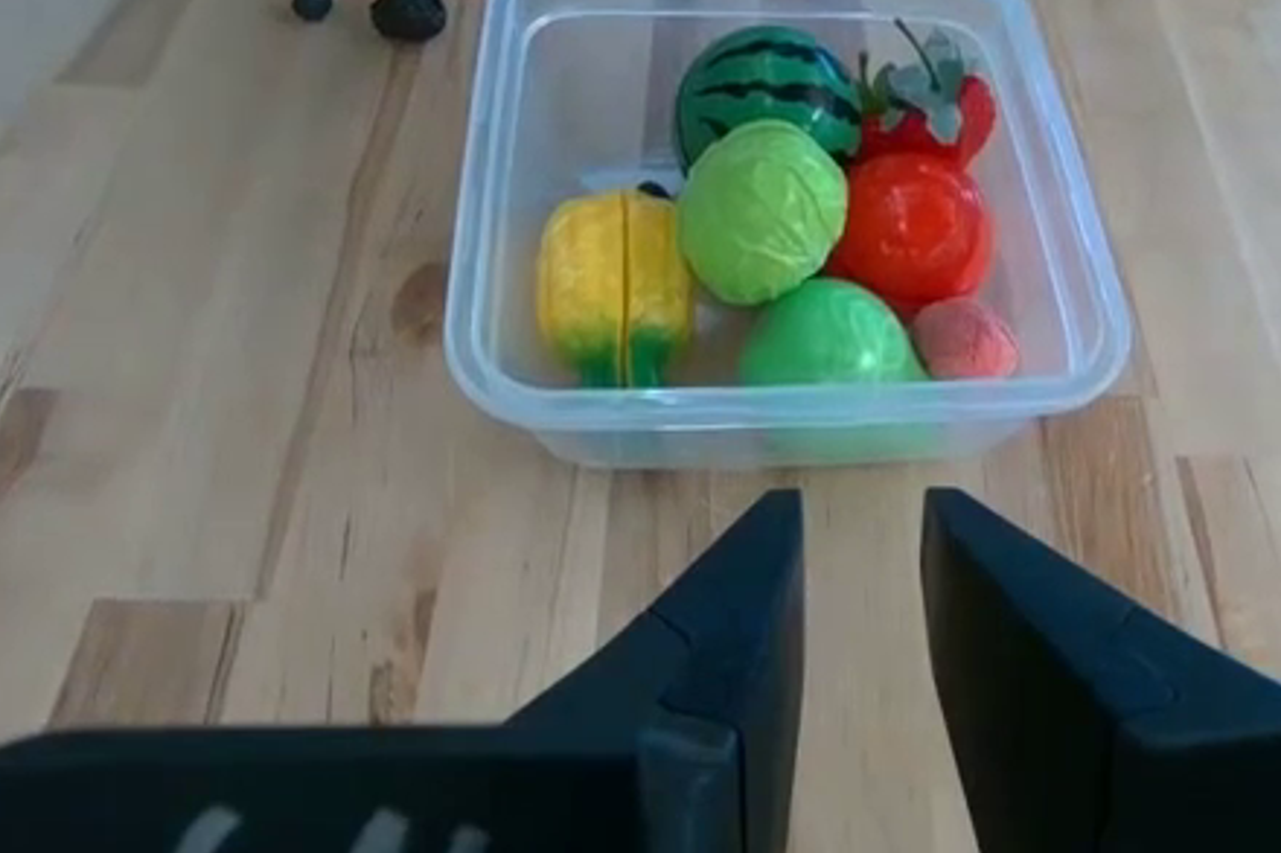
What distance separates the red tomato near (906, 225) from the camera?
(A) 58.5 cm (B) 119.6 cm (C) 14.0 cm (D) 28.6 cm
D
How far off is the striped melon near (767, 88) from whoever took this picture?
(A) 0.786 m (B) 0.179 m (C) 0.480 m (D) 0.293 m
D
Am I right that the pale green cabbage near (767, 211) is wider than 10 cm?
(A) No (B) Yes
A
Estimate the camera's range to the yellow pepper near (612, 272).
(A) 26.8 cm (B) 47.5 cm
A
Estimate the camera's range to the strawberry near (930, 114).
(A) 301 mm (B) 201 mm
A
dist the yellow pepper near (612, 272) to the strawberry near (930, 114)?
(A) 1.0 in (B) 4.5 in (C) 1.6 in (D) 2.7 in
B
